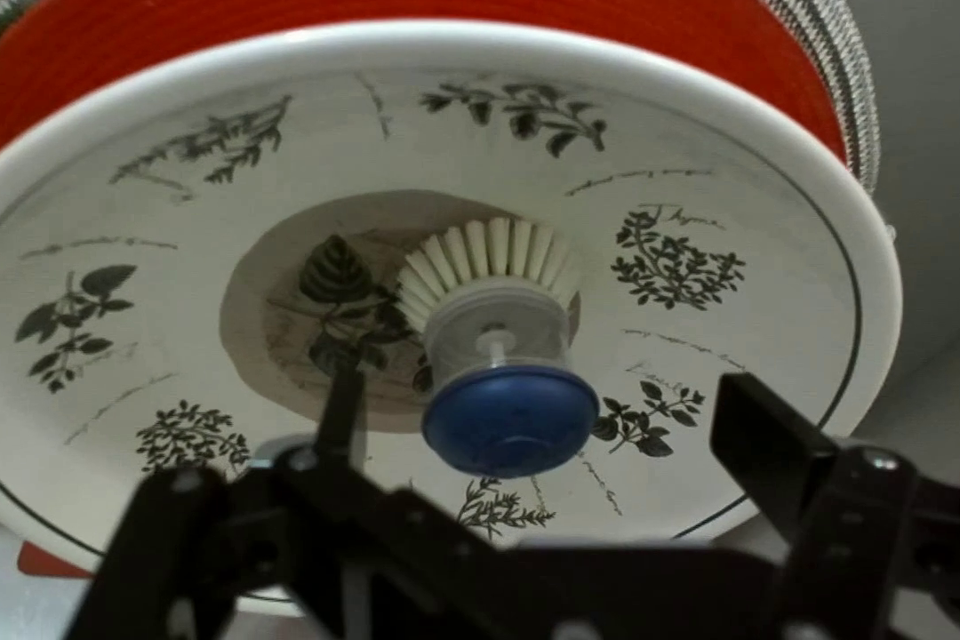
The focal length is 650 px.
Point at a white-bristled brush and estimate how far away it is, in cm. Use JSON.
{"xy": [484, 250], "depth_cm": 23.2}
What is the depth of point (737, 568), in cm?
9.1
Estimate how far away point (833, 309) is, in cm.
20.4
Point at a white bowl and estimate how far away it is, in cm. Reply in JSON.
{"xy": [88, 228], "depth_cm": 20.1}
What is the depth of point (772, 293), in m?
0.222
